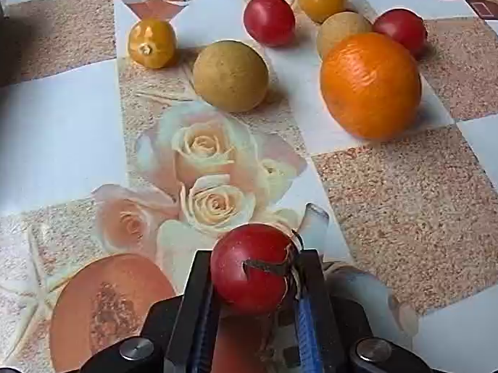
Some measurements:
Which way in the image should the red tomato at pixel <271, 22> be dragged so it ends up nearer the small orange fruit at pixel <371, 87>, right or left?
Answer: Right
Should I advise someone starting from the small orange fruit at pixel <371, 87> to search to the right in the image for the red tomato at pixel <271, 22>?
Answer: No
